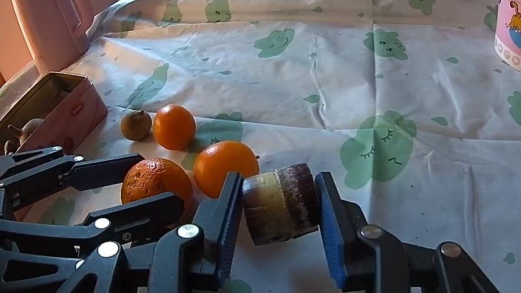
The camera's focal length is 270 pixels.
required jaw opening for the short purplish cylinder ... 0.03 meters
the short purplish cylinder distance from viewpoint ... 0.10 meters
